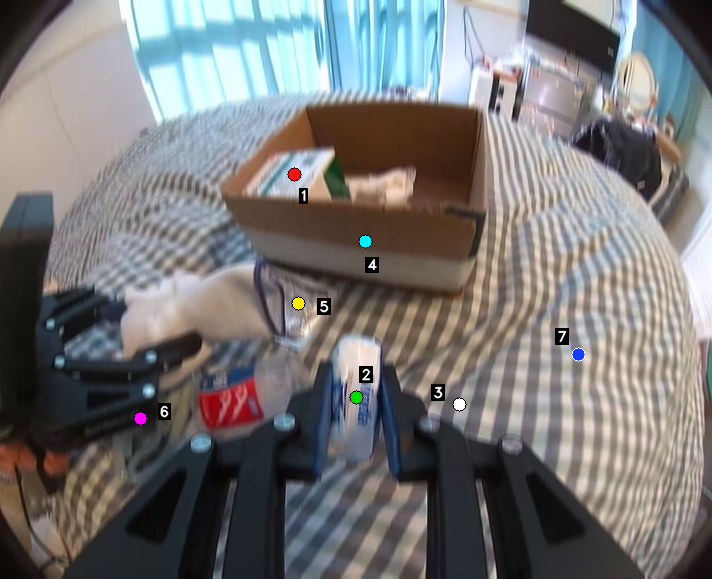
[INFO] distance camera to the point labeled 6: 0.096 m.
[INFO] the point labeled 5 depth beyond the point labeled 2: 0.150 m.
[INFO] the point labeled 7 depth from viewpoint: 0.157 m.
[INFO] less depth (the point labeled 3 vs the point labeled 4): The point labeled 3.
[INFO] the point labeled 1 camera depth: 0.220 m.
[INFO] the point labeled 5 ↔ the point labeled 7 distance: 0.246 m.
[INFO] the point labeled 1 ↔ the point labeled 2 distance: 0.197 m.
